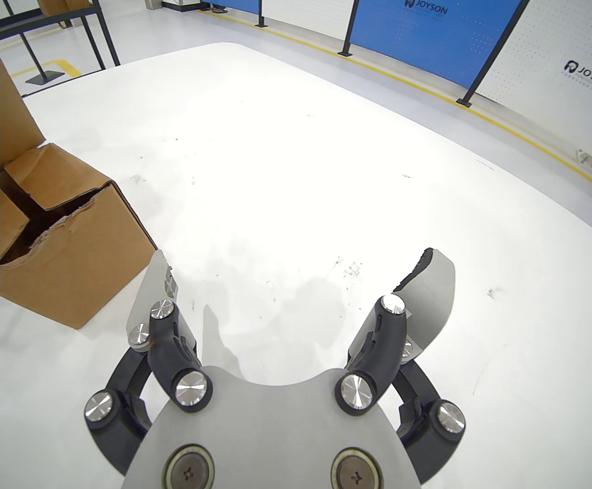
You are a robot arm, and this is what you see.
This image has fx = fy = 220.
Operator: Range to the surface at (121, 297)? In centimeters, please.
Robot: 17.8 centimeters
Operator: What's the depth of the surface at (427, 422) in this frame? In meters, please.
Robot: 0.062 meters
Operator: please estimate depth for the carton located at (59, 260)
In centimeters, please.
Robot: 12.5 centimeters
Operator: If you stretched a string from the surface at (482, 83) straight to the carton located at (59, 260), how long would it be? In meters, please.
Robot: 2.912 meters
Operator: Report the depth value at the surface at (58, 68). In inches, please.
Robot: 76.7 inches
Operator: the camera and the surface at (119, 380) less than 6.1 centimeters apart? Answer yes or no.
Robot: No
